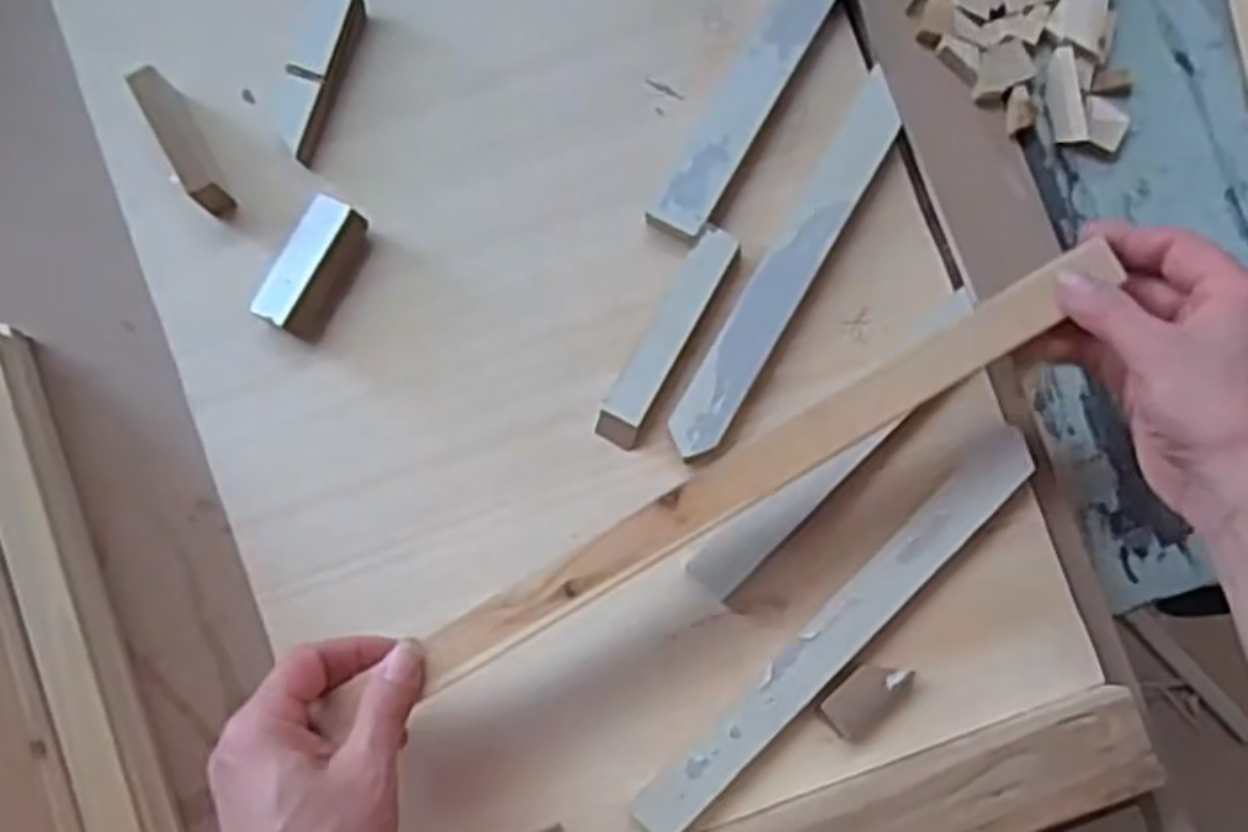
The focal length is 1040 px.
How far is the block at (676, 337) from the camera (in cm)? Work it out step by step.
Edges: (723, 230), (607, 441)
Real size ~ 13.3 cm
Apparent size = sqrt((723 - 607)**2 + (441 - 230)**2) = 241 px
Distance = focal length * real size / apparent size = 1040 * 13.3 / 241 = 57.4 cm
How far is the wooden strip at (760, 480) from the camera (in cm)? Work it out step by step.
Edges: (423, 675), (1113, 258)
Real size ~ 39.4 cm
Apparent size = sqrt((1113 - 423)**2 + (675 - 258)**2) = 806 px
Distance = focal length * real size / apparent size = 1040 * 39.4 / 806 = 50.8 cm
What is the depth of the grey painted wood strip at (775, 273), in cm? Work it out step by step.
Edges: (889, 97), (681, 457)
Real size ~ 23.1 cm
Apparent size = sqrt((889 - 681)**2 + (457 - 97)**2) = 416 px
Distance = focal length * real size / apparent size = 1040 * 23.1 / 416 = 57.8 cm
